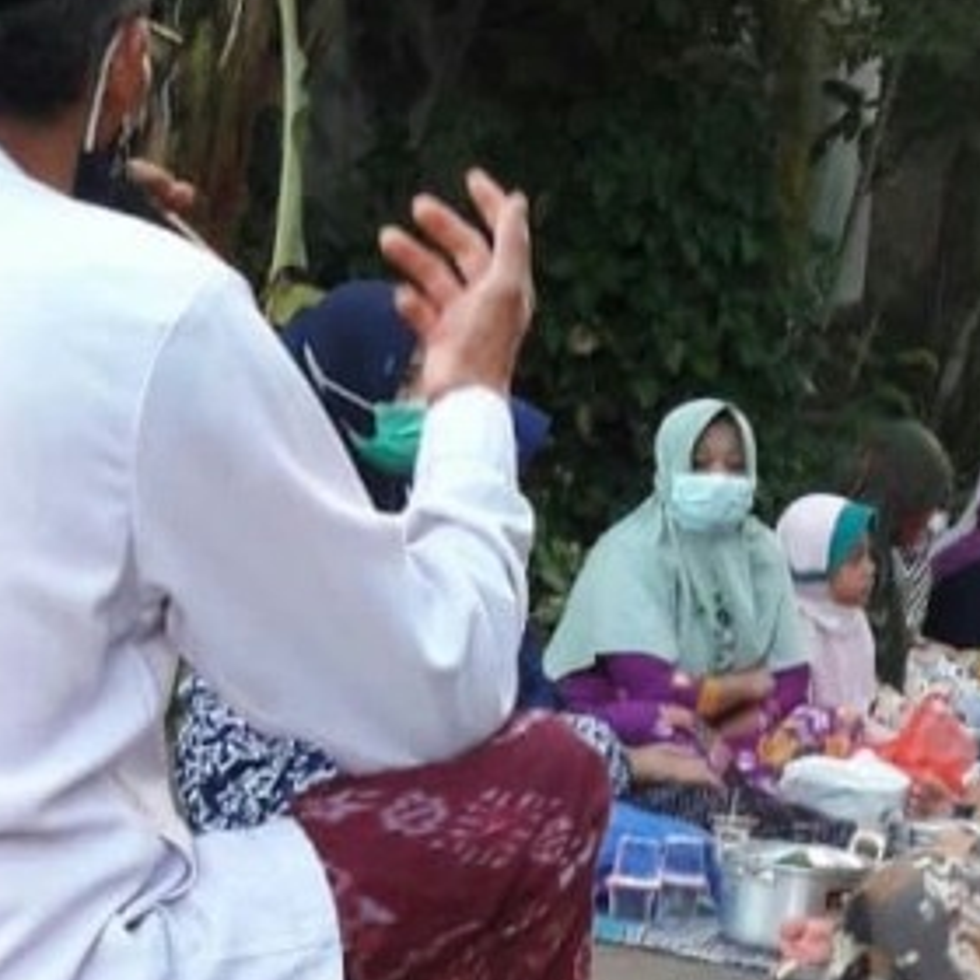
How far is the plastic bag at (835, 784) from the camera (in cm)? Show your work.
Endpoints: (780, 773), (907, 799)
True span ≈ 28.5 cm
Apparent span = sqrt((907 - 780)^2 + (799 - 773)^2) = 130 px
Focal length ≈ 2490 px
Depth = focal length * true span / apparent span = 2490 * 28.5 / 130 = 545.9 cm
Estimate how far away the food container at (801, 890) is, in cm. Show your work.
Endpoints: (719, 866), (867, 866)
True span ≈ 28.5 cm
Apparent span = 867 - 719 = 148 px
Depth = focal length * true span / apparent span = 2490 * 28.5 / 148 = 479.5 cm
